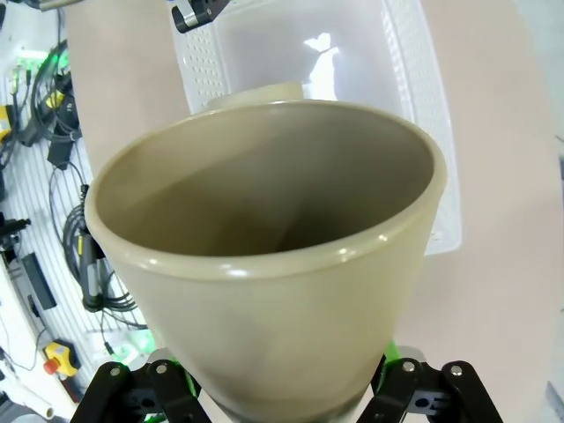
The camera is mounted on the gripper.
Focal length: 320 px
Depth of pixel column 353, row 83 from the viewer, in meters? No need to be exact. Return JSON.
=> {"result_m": 0.31}
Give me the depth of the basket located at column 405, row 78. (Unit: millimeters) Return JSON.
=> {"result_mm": 294}
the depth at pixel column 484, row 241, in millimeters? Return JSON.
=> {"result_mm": 320}
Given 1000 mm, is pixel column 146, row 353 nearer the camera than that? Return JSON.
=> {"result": true}
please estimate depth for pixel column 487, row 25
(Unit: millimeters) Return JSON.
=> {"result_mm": 258}
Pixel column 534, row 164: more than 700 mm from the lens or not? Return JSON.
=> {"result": false}
